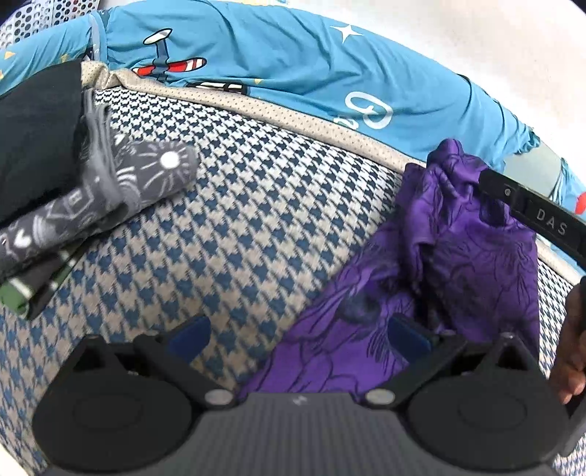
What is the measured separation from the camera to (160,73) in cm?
35.8

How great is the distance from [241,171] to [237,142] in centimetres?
5.9

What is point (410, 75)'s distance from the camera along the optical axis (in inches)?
12.30

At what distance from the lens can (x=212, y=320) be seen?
195mm

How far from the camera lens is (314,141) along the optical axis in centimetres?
36.7

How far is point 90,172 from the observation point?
0.146 m

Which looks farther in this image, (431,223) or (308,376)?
(431,223)

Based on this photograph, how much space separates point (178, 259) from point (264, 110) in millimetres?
265

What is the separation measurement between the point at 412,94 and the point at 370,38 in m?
0.108

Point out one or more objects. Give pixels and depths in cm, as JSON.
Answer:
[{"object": "houndstooth bed cover", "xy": [227, 226], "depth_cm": 24.7}]

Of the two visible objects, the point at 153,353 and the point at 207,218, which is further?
the point at 207,218

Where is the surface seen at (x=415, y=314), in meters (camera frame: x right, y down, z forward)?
(0.105, 0.056, 0.227)

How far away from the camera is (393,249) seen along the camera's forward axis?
243 millimetres

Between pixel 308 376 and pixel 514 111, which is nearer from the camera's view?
pixel 308 376

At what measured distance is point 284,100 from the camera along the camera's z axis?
364mm

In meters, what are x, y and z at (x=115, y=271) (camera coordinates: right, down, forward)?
(-0.150, 0.015, 0.186)

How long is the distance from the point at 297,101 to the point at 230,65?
5.09 inches

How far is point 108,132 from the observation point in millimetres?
198
